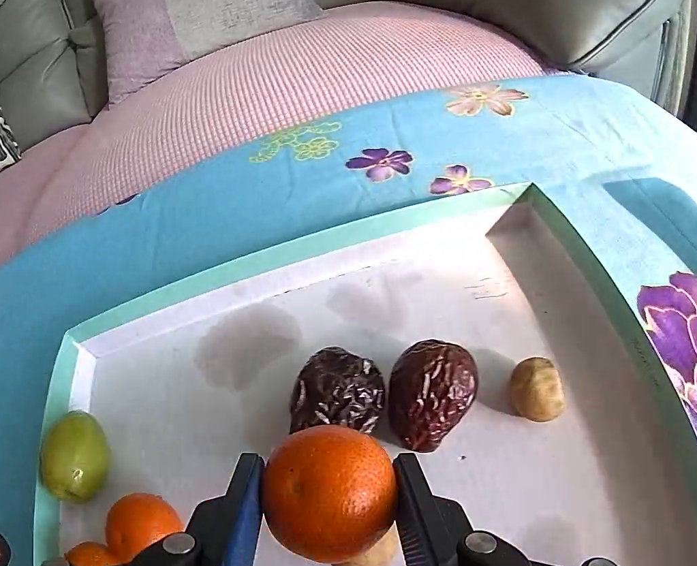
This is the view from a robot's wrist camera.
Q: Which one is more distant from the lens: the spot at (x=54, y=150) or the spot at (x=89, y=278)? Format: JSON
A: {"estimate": "spot at (x=54, y=150)"}
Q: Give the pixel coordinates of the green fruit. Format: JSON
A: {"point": [75, 457]}
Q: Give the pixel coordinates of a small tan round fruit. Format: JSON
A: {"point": [535, 389]}
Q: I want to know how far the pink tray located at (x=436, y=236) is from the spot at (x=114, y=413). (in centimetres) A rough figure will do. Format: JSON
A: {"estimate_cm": null}
